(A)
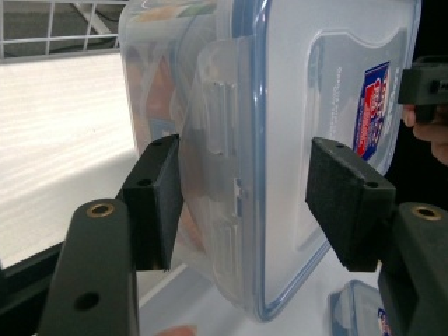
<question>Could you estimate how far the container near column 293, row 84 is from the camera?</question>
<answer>Approx. 11.7 cm.</answer>
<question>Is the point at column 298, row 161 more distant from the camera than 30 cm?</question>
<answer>No.</answer>
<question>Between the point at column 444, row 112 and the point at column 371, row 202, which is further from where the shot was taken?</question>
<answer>The point at column 444, row 112.</answer>
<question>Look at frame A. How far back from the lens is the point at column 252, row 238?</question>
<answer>Approx. 12.0 cm.</answer>
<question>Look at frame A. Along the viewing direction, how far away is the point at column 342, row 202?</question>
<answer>Approx. 9.1 cm.</answer>
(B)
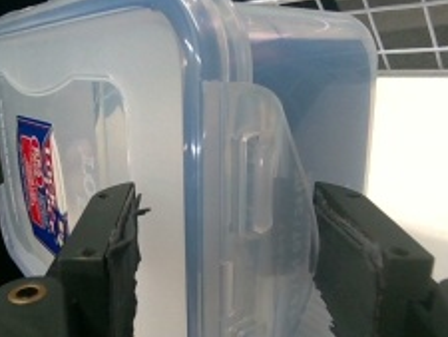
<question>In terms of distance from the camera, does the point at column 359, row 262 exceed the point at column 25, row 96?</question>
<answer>No.</answer>
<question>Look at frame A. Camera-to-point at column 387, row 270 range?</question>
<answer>Approx. 7.9 cm.</answer>
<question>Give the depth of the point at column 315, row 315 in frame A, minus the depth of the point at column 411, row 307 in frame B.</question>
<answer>35.5 cm.</answer>
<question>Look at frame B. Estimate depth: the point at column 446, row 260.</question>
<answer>Approx. 34.7 cm.</answer>
